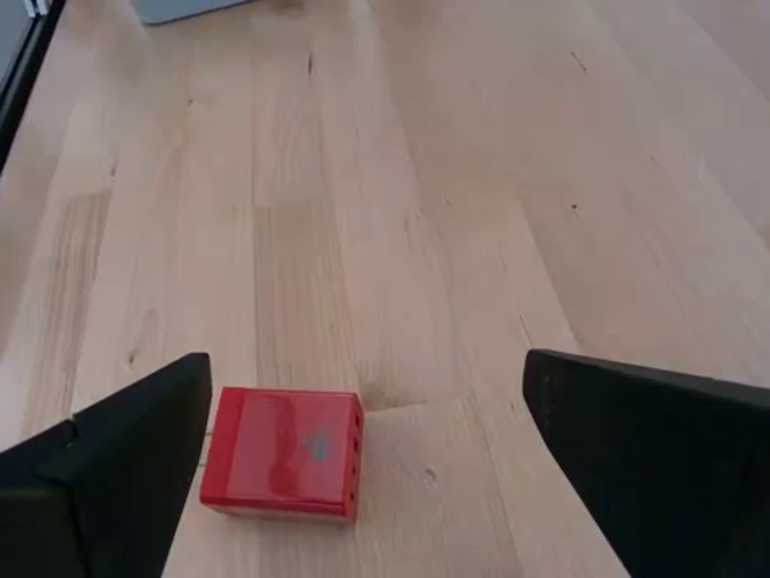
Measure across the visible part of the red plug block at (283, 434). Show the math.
Physical size ≈ 4.6 cm
Endpoints: (277, 516), (287, 390)
Size in pixels = sqrt((287 - 277)^2 + (516 - 390)^2) = 126 px
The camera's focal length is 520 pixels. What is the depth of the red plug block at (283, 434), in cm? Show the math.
Distance = focal length * physical size / size in pixels = 520 * 4.6 / 126 = 19.0 cm
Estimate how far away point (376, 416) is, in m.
0.221
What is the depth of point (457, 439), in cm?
20.9
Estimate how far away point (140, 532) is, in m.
0.076
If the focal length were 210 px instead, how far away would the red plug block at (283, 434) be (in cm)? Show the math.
Distance = focal length * physical size / size in pixels = 210 * 4.6 / 126 = 7.7 cm
